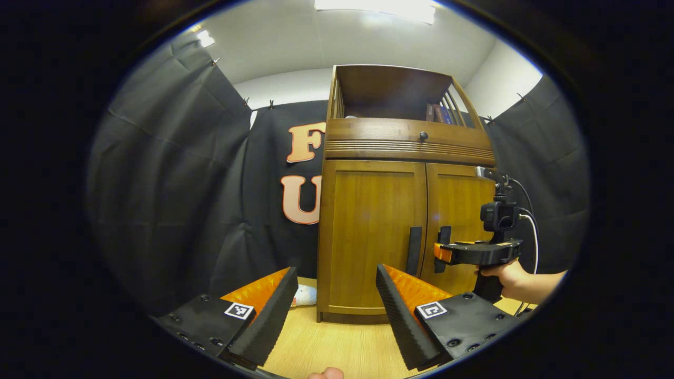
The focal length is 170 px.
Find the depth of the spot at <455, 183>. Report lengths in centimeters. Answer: About 37.7 centimeters.
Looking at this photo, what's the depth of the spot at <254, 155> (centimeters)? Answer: That's 101.0 centimeters.
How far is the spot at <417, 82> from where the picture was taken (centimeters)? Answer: Looks like 58.5 centimeters.
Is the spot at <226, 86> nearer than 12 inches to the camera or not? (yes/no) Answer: No.
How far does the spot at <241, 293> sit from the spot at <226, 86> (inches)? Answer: roughly 47.4 inches
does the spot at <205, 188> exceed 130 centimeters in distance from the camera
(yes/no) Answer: No.
